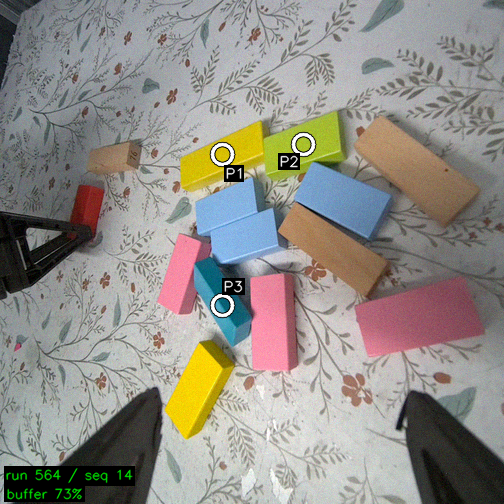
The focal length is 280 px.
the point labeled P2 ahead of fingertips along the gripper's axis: 15 cm.
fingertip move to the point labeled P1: 6 cm left, 5 cm up, 19 cm forward.
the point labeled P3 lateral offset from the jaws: 5 cm left.
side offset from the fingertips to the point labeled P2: 1 cm right.
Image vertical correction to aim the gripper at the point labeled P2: Up.
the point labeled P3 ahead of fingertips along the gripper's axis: 10 cm.
